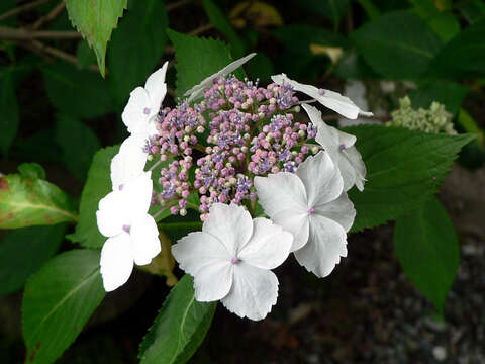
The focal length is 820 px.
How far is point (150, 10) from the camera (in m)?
0.434
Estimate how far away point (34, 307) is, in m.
0.363
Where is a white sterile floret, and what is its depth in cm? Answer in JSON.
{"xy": [310, 210], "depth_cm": 27.4}
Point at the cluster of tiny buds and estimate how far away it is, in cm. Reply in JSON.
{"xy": [227, 143], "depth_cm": 28.9}
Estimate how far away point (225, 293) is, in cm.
27.6
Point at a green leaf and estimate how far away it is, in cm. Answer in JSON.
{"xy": [399, 170], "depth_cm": 33.1}
